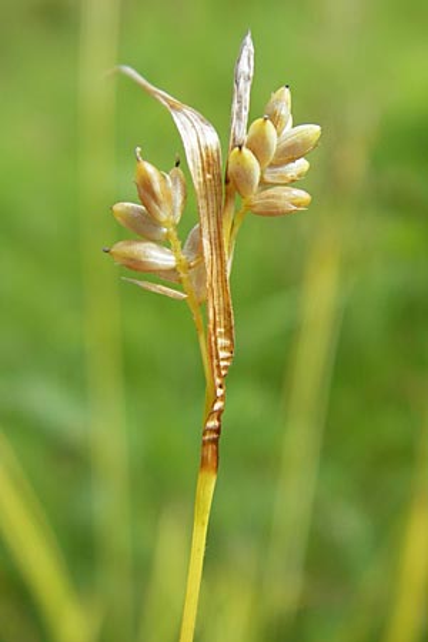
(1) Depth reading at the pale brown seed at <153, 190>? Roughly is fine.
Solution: Looks like 4 inches.
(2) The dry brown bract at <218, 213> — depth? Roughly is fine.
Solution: It's 3 inches away.
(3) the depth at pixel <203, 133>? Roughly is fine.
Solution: It's about 4 inches away.
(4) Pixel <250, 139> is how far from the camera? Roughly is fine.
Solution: Roughly 3 inches.
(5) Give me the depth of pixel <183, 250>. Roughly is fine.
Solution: Depth: 4 inches.
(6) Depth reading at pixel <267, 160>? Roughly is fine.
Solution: Close to 4 inches.
